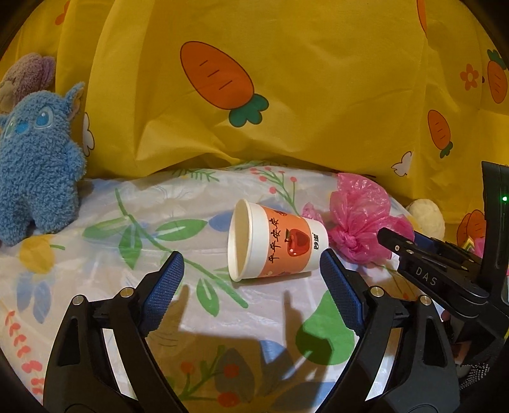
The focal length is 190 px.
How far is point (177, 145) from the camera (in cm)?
23.8
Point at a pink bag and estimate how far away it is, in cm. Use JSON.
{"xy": [359, 204], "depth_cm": 18.6}
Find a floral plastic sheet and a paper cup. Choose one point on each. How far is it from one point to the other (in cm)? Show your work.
Floral plastic sheet: pixel (271, 344), depth ≈ 12.3 cm
Paper cup: pixel (269, 243), depth ≈ 14.1 cm
Difference across the image ≈ 8.3 cm
Depth difference = 14.1 - 12.3 = 1.8 cm
Total distance = √(difference across the image² + depth difference²) = √(8.3² + 1.8²) = 8.5 cm
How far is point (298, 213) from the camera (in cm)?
26.7
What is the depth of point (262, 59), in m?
0.228
